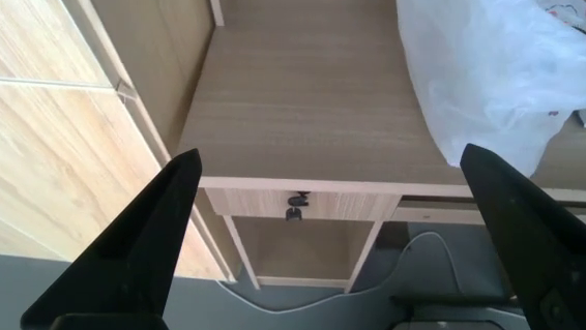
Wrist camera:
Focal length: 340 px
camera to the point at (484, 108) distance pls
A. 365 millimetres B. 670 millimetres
A. 365 millimetres
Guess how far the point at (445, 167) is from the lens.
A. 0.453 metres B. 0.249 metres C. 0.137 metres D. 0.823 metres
A. 0.453 metres
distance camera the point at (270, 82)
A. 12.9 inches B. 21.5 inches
B. 21.5 inches
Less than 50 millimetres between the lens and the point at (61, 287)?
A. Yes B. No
B. No
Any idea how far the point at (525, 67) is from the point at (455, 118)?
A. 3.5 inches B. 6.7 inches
A. 3.5 inches
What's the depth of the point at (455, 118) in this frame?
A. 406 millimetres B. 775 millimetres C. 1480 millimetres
A. 406 millimetres
